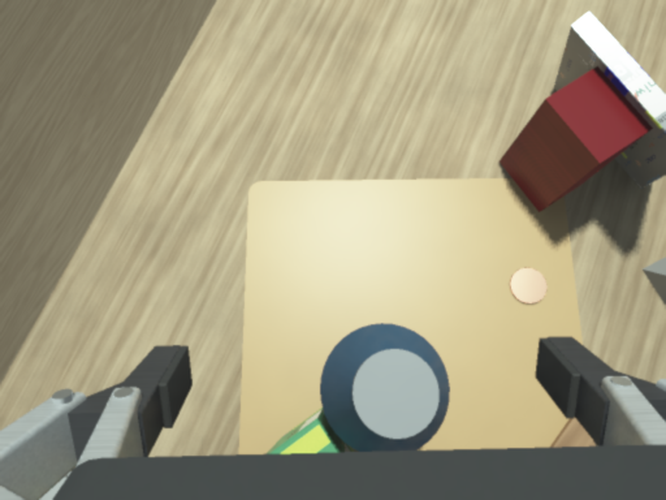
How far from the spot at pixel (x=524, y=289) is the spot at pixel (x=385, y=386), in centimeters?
19.6 cm
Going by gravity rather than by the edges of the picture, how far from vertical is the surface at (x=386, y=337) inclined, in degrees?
27°
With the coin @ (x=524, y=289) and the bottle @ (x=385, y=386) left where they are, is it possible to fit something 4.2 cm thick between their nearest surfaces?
yes
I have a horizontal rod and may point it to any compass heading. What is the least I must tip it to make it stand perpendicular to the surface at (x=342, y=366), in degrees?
27°
